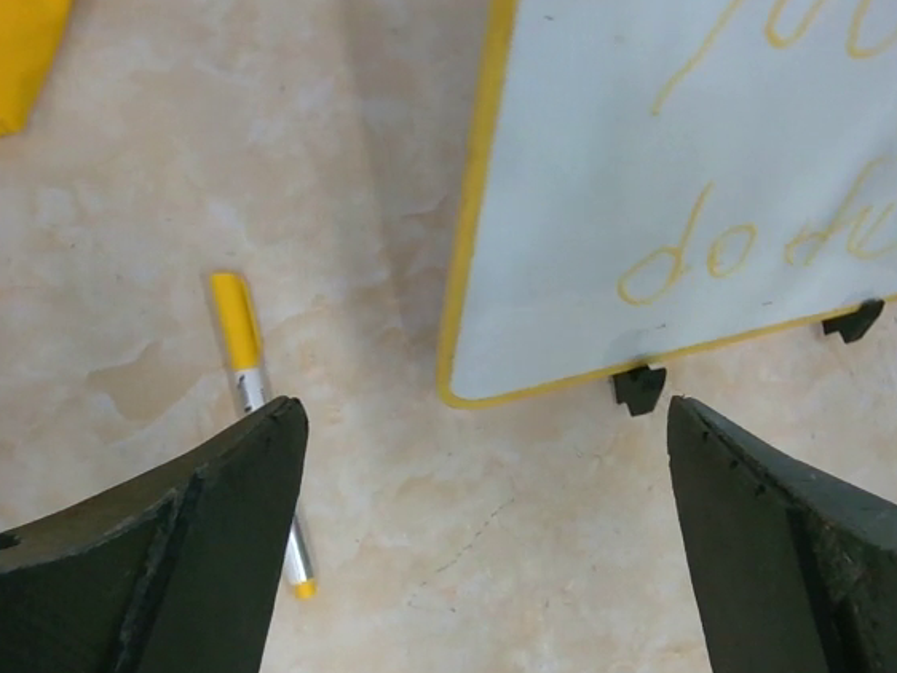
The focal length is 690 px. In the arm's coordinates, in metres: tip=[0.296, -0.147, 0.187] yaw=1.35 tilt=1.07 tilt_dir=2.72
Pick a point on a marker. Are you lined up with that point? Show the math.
Marker: pixel (227, 286)
Going straight down, the gripper lands at: (355, 428)
Gap right in the image ≈ -0.057 m
Gap up in the image ≈ 0.059 m
Image right, in the arm's axes = (cos(yaw), sin(yaw)) = (cos(1.35), sin(1.35)) = (0.219, 0.976)
Image up, in the arm's axes = (-sin(yaw), cos(yaw)) = (-0.976, 0.219)
Move = gap right × image right + gap up × image up = -0.057 × (0.219, 0.976) + 0.059 × (-0.976, 0.219) = (-0.070, -0.043) m
Target = tip + move = (0.296, -0.147) + (-0.070, -0.043) = (0.226, -0.190) m
Length of the move = √((-0.070)² + (-0.043)²) = 0.082 m
Lined up (within 0.02 m)? 0.082 ≥ 0.02, so no
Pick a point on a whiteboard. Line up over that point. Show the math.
Whiteboard: pixel (786, 118)
Going straight down, the gripper lands at: (355, 428)
Gap right in the image ≈ 0.124 m
Gap up in the image ≈ 0.105 m
Image right, in the arm's axes = (cos(yaw), sin(yaw)) = (cos(1.35), sin(1.35)) = (0.219, 0.976)
Image up, in the arm's axes = (-sin(yaw), cos(yaw)) = (-0.976, 0.219)
Move = gap right × image right + gap up × image up = 0.124 × (0.219, 0.976) + 0.105 × (-0.976, 0.219) = (-0.075, 0.144) m
Target = tip + move = (0.296, -0.147) + (-0.075, 0.144) = (0.221, -0.003) m
Length of the move = √((-0.075)² + 0.144²) = 0.162 m
Lined up to begin with (within 0.02 m)? 0.162 ≥ 0.02, so no
